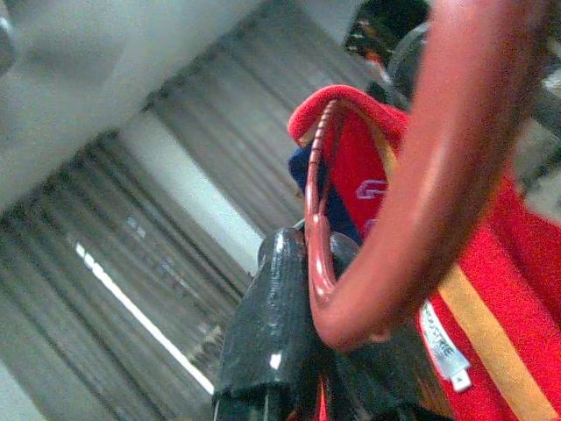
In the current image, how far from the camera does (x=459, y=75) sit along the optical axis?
4.7cm

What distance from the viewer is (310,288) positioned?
0.07m

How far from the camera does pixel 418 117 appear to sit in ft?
0.17

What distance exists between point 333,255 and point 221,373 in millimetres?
30

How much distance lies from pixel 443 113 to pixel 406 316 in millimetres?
30

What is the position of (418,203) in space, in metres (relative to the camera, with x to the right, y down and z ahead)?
(0.019, -0.001, 0.050)

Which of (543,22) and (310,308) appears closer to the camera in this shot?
(543,22)

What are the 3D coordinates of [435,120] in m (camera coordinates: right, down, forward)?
(0.021, -0.013, 0.050)

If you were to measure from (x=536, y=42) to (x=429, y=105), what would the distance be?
0.046 feet

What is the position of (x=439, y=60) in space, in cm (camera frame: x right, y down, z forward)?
(2.2, -2.1, 5.0)

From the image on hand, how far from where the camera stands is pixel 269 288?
66 mm

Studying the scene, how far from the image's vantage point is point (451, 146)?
48 mm

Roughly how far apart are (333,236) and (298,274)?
1.7 cm

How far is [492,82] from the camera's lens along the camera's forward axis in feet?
0.15

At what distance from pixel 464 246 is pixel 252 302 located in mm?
37

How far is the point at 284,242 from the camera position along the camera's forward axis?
0.259 feet

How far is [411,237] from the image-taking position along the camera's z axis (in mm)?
51

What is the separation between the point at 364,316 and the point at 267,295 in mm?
18

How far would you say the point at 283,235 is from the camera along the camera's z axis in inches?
3.27

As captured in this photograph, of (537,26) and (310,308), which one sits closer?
(537,26)
